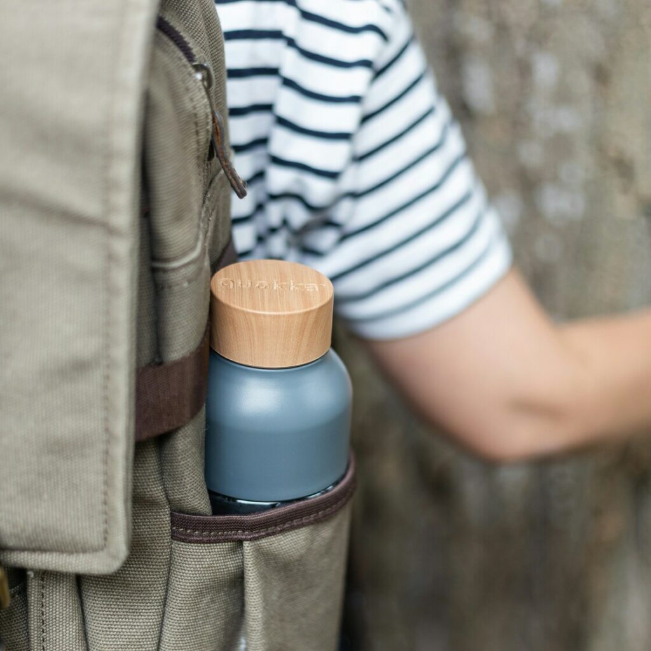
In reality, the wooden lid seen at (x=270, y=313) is 0.058 metres wide.
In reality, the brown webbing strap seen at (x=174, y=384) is 0.034 metres wide.
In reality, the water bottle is 0.068 metres wide.
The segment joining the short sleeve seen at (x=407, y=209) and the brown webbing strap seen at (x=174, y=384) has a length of 0.228 metres.
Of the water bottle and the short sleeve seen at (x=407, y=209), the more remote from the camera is the short sleeve.
